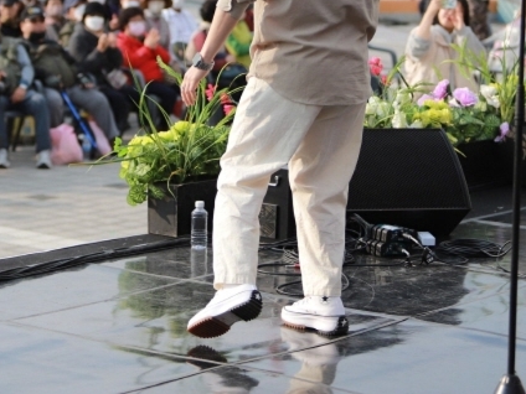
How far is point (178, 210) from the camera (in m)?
6.50
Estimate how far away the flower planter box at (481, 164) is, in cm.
774.2
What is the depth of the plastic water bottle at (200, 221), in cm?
632.4
